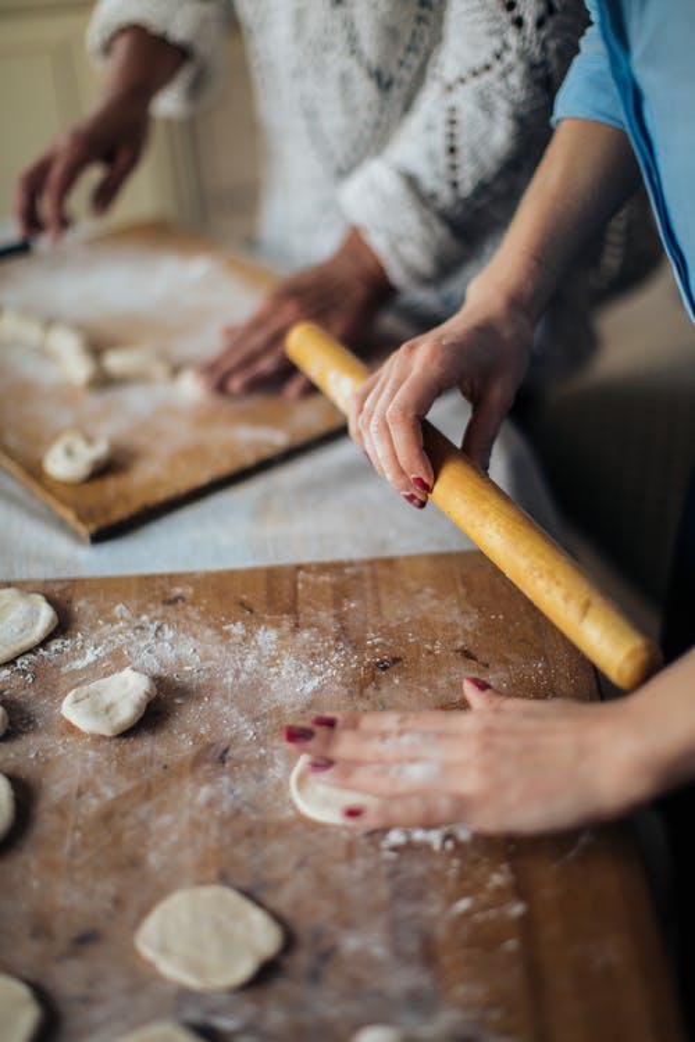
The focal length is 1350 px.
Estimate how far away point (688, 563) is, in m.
0.91
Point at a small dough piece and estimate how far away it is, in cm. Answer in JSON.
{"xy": [209, 938], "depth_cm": 62.8}
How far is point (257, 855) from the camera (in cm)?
66.2
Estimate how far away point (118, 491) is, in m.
0.90
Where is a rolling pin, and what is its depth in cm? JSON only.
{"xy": [498, 528], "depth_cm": 73.3}
